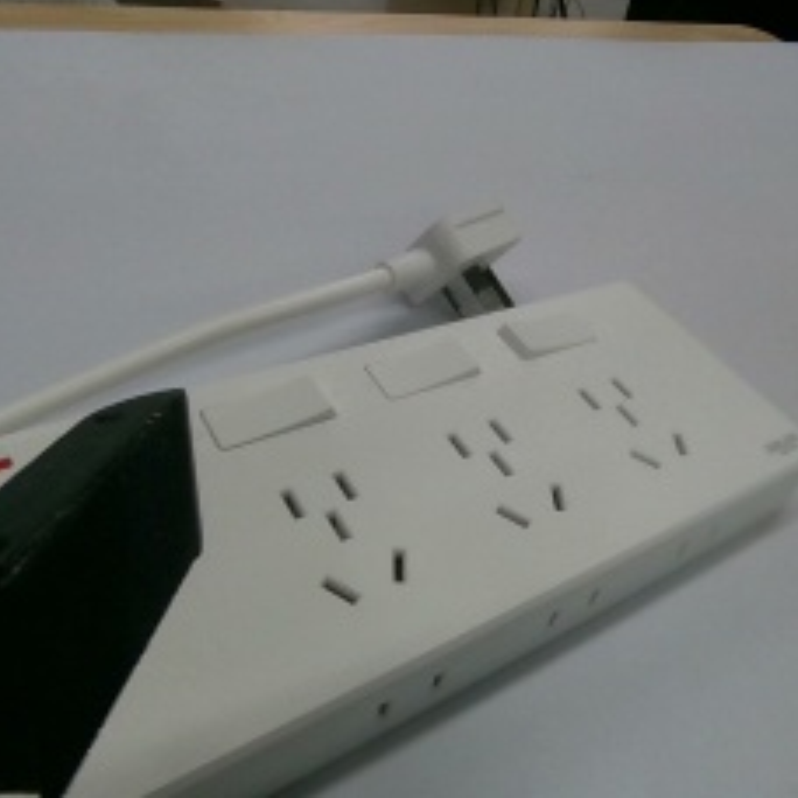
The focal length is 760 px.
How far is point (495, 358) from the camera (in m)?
0.21
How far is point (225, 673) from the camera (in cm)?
13.7
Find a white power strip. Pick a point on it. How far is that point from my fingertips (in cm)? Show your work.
Where the fingertips would meet: at (499, 428), depth ≈ 11.4 cm
White power strip: at (474, 474), depth ≈ 18.2 cm
Ahead = object depth - fingertip depth = 18.2 - 11.4 = 6.8 cm
Right of the fingertips ≈ 0.0 cm
Down from the fingertips ≈ 1.5 cm
Distance = √(ahead² + right² + down²) = √(6.8² + 0.0² + 1.5²) = 7.0 cm
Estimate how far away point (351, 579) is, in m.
0.16
